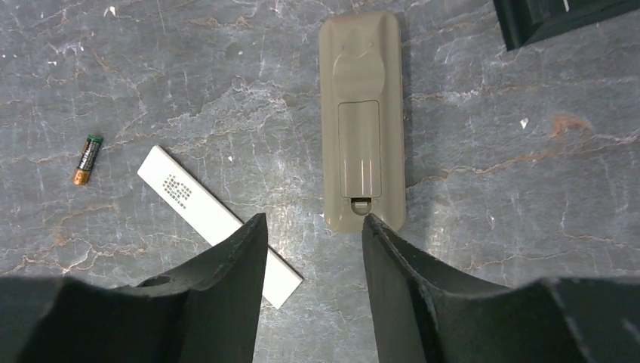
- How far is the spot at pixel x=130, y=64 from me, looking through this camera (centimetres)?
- 25.7 centimeters
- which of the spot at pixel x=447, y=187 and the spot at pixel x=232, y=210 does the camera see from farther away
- the spot at pixel x=232, y=210
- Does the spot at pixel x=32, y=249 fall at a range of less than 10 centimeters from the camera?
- nope
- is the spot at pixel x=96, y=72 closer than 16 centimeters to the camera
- nope
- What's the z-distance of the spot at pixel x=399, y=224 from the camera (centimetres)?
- 19.1 centimeters
